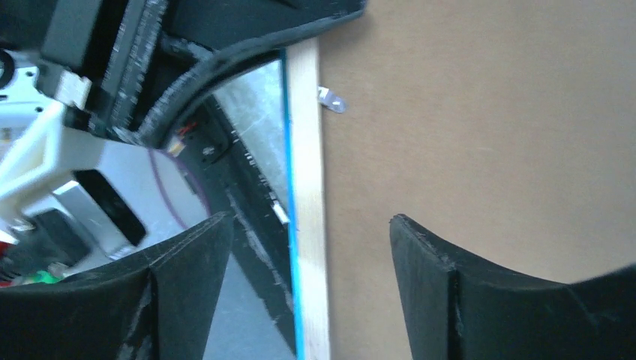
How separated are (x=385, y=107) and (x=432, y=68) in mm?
37

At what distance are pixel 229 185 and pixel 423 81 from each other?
13.94 inches

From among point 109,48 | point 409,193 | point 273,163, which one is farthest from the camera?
point 273,163

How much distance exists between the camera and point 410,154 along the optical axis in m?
0.19

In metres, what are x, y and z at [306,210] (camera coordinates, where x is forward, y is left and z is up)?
(0.172, 0.009, -0.017)

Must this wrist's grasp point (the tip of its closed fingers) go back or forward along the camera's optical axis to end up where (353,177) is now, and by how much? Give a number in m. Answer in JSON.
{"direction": "forward", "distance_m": 0.034}

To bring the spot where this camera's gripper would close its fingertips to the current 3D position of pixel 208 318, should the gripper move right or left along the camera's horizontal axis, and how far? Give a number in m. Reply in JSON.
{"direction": "left", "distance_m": 0.037}

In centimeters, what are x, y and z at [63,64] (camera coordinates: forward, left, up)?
(9.7, 7.9, 3.5)

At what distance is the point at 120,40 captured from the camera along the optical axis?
102 mm

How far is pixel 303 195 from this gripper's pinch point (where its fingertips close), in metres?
0.02

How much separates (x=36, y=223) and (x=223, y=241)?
6.6 centimetres

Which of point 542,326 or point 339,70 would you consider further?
point 339,70

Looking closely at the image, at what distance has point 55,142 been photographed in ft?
0.37

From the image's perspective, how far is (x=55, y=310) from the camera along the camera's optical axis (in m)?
0.05

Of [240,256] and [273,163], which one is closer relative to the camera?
[273,163]

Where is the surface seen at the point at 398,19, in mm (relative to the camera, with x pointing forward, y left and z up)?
(177, -41, 87)

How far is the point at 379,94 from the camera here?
180mm

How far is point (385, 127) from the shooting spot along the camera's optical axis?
0.18 meters

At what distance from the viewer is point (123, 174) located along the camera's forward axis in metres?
0.56

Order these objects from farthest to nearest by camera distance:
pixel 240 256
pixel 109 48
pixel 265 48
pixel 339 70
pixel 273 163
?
pixel 240 256, pixel 273 163, pixel 339 70, pixel 265 48, pixel 109 48

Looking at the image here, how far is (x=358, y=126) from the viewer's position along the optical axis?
18.0 cm

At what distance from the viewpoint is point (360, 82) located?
0.18 meters

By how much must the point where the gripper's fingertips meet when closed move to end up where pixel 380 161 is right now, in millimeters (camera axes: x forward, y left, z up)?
(37, -38, 28)

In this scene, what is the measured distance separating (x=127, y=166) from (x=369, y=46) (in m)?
0.53

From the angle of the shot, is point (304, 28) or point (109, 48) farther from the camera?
point (304, 28)

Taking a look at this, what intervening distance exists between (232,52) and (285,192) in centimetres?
32.2

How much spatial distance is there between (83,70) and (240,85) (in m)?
0.36
